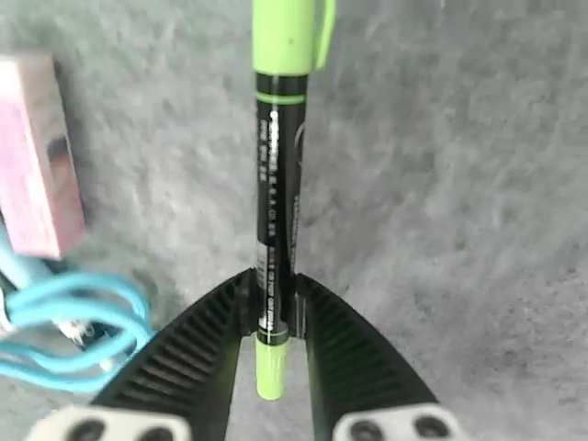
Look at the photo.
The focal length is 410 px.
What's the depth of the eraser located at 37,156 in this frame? 11.6cm
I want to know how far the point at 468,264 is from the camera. 14.4cm
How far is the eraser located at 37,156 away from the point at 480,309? 15.2cm
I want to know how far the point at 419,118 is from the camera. 12.2cm
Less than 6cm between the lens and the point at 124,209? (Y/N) N
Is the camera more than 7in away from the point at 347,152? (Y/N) N
